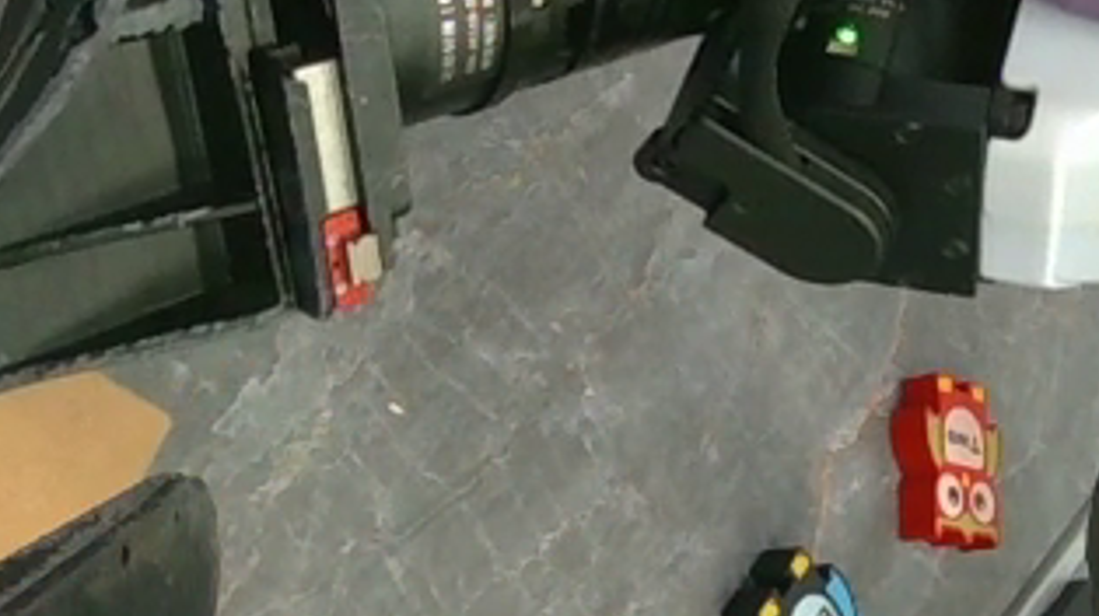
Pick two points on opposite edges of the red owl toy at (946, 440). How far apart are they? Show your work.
True size ~ 7.0 cm
Opposite edges: (946, 376), (946, 544)
Apparent size = 544 - 376 = 168 px
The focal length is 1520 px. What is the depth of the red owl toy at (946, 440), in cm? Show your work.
Distance from the camera = focal length * true size / apparent size = 1520 * 7.0 / 168 = 63.3 cm
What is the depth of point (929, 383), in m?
0.635
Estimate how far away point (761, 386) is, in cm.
57.4
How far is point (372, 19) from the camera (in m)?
0.275
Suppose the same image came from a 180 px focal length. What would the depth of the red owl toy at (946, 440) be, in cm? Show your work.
Distance from the camera = focal length * true size / apparent size = 180 * 7.0 / 168 = 7.5 cm
